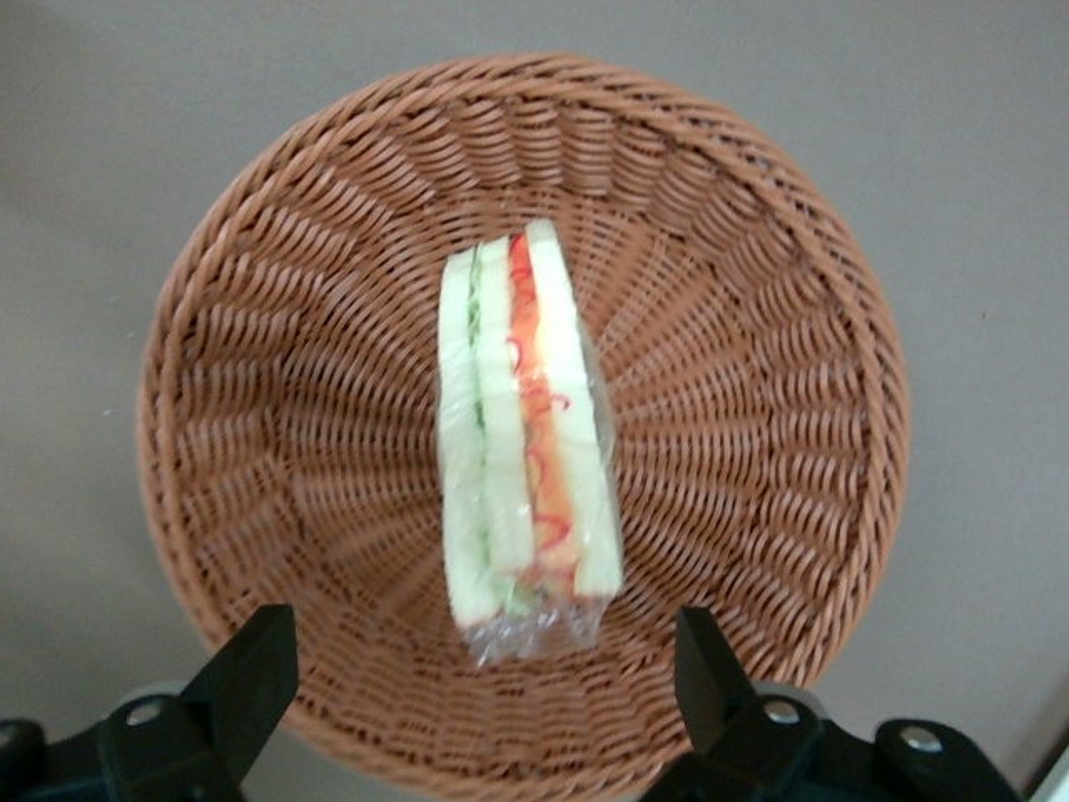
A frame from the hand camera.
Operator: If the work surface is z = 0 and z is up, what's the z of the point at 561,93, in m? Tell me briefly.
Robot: It's 0.059 m up.
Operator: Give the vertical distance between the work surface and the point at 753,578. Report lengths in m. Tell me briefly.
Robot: Its height is 0.027 m.
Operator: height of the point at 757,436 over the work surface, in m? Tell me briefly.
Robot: Its height is 0.016 m.
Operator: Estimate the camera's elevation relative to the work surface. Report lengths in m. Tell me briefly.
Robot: The camera is at 0.297 m.
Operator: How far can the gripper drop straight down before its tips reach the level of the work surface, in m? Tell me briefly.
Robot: The tips are 0.143 m up.
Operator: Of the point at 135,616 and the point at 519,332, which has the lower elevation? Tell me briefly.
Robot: The point at 135,616 is lower.
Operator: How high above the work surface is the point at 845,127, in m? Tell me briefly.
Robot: It's 0.000 m up.
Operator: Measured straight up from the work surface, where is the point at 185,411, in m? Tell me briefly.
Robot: Its height is 0.049 m.
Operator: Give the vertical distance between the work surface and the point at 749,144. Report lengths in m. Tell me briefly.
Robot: It's 0.060 m up.
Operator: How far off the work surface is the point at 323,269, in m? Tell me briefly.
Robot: Its height is 0.017 m.
